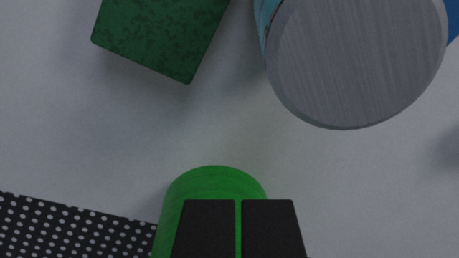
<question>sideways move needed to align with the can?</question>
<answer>right: 4.1 centimetres</answer>
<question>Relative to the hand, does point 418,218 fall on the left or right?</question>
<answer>right</answer>
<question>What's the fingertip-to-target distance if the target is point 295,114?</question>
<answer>8.7 centimetres</answer>
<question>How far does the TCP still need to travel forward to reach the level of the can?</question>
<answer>8.0 centimetres</answer>
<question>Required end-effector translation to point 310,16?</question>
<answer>right: 2.4 centimetres, up: 2.1 centimetres, forward: 8.0 centimetres</answer>
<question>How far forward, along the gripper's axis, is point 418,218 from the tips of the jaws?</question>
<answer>20.1 centimetres</answer>
